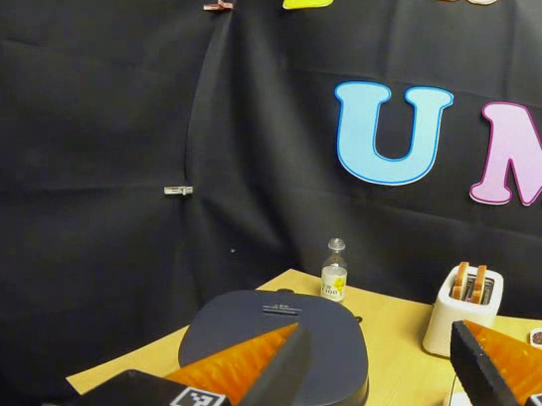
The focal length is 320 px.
Can you tell how far the spot at (409,85) is from the camera? A rough figure will do.
Somewhere near 743 mm.
Does the spot at (237,75) sit beyond the 2000 mm mark from the camera?
nope
How far is it from the spot at (409,85) over to the spot at (237,75)? A rough figure will do.
About 580 mm.
